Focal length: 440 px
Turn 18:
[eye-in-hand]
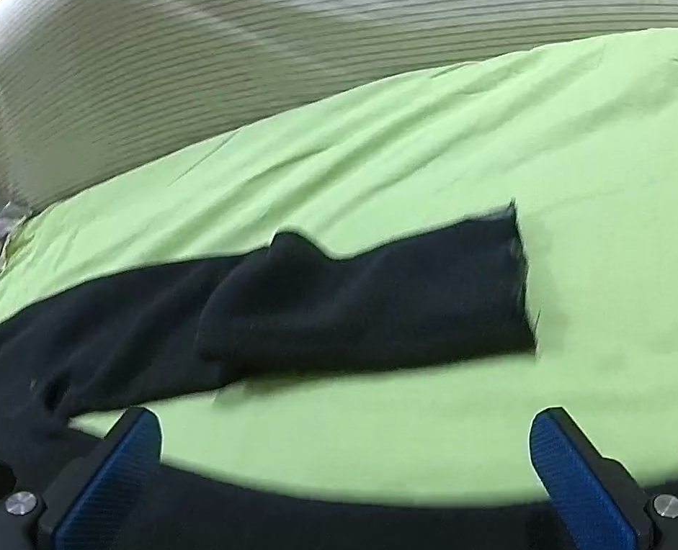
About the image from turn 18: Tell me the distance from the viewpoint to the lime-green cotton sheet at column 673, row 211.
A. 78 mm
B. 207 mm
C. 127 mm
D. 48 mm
B

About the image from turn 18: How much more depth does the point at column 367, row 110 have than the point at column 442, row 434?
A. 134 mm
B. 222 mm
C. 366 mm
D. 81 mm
B

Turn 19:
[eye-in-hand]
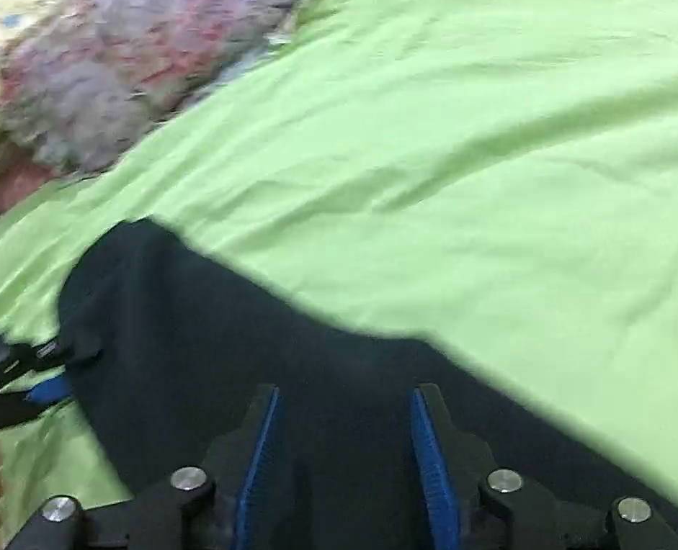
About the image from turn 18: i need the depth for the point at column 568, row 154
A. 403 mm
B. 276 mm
B

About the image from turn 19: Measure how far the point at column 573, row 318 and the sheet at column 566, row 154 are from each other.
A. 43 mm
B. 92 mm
B

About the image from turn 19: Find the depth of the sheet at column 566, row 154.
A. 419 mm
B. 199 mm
B

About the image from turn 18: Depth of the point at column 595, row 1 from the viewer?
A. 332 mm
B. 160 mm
A

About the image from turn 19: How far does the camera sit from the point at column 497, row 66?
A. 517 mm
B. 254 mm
B

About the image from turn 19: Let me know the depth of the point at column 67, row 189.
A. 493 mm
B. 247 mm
A

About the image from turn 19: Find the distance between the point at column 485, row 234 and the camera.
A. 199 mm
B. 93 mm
A

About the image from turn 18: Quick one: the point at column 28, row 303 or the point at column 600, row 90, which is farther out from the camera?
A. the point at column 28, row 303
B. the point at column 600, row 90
A

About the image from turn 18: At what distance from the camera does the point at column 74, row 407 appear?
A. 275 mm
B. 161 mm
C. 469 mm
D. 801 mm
A

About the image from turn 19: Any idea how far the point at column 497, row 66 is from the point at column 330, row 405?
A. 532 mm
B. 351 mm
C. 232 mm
C

